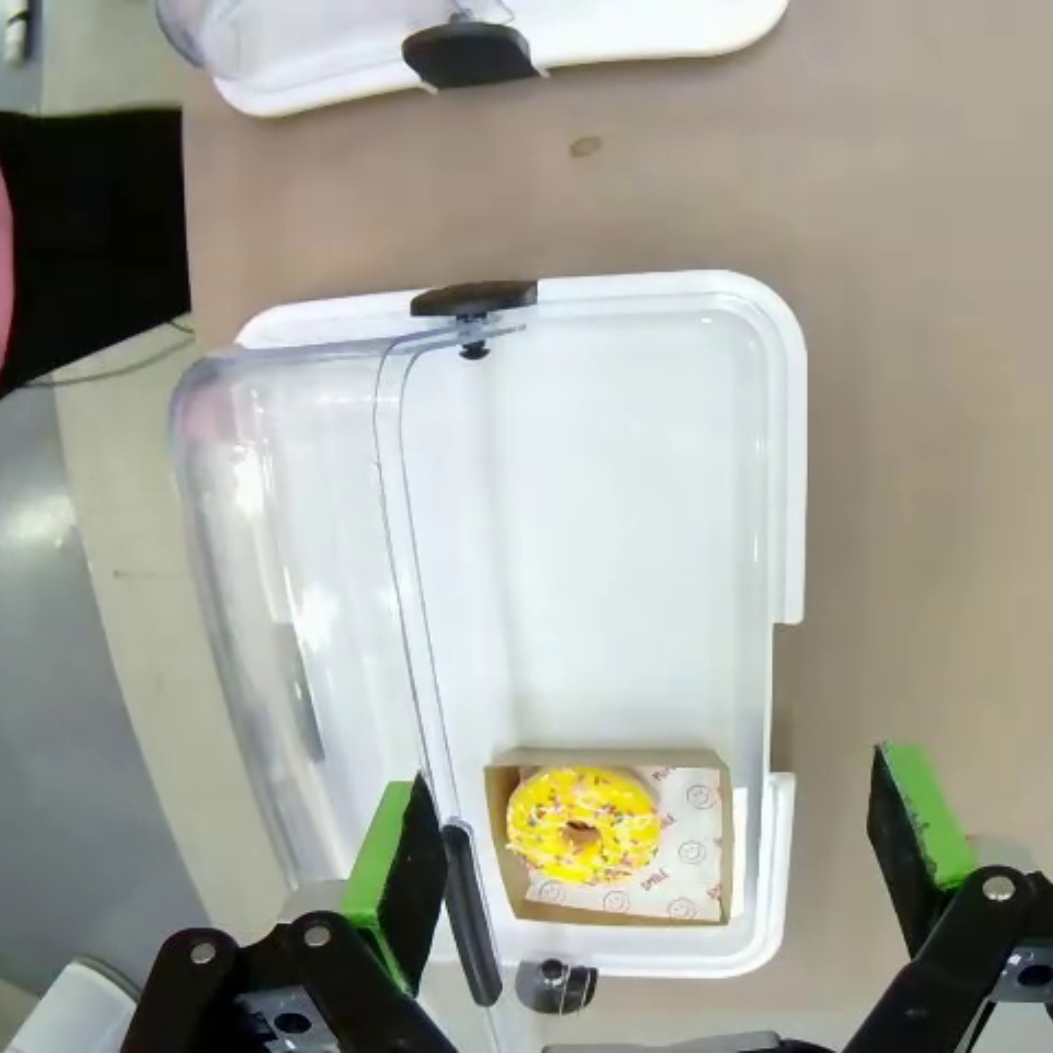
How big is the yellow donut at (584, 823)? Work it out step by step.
Actual size ≈ 9.2 cm
Opposite edges: (507, 825), (659, 825)
Apparent size = 659 − 507 = 152 px
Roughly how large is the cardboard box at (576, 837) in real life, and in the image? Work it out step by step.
Actual size ≈ 14.8 cm
Opposite edges: (493, 836), (730, 839)
Apparent size = √((730 − 493)² + (839 − 836)²) = 237 px
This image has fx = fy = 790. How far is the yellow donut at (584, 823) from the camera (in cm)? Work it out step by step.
Depth = focal length × actual size / apparent size = 790 × 9.2 / 152 = 47.8 cm
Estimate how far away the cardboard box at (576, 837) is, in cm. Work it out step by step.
Depth = focal length × actual size / apparent size = 790 × 14.8 / 237 = 49.3 cm
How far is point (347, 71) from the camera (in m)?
0.337
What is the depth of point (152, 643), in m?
1.526
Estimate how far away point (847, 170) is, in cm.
35.6
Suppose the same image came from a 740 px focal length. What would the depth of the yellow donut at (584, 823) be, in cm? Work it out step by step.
Depth = focal length × actual size / apparent size = 740 × 9.2 / 152 = 44.8 cm
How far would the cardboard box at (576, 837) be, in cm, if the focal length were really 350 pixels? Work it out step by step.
Depth = focal length × actual size / apparent size = 350 × 14.8 / 237 = 21.9 cm
